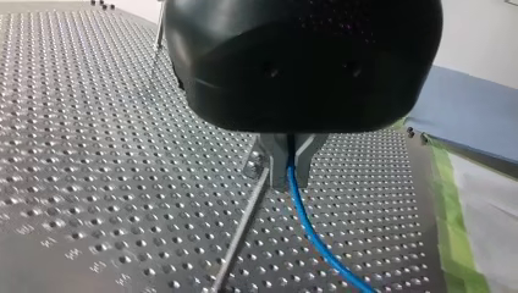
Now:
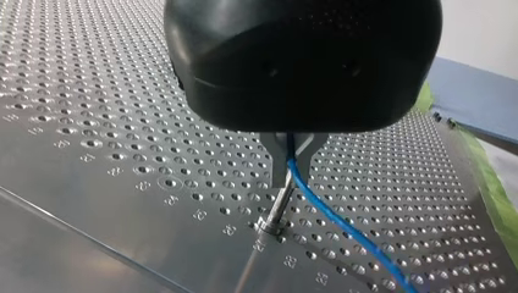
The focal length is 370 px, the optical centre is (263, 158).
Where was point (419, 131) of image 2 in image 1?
[387, 150]
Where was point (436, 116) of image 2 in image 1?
[410, 131]
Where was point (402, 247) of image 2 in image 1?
out of view
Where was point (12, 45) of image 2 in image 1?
out of view
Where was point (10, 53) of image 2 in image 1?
out of view
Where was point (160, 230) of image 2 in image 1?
out of view
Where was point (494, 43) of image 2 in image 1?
[476, 46]
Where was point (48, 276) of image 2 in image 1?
out of view
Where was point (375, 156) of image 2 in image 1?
[335, 193]
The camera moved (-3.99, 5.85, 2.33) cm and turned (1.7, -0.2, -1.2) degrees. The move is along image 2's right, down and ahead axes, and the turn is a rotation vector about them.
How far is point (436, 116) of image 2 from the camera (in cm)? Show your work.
In image 1: (410, 131)
Lens distortion: small
Corrected for the turn = (410, 131) rotated by (-1.7, 0.2, 1.2) degrees = (412, 145)
Parallax in y = 145 − 116 = 29 px
Pixels from centre = 145 − 158 = -13 px
Depth = (focal length × move down − pixels from centre × move ahead) ÷ parallax = (370 × 5.85 − (-13) × 2.33) ÷ 29 = (2164.5 − (-30.29)) ÷ 29 = 2194.79 ÷ 29 = 75.7 cm
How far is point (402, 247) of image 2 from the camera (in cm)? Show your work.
In image 1: out of view, so can't triangulate
Estimated depth ≈ 27.5 cm
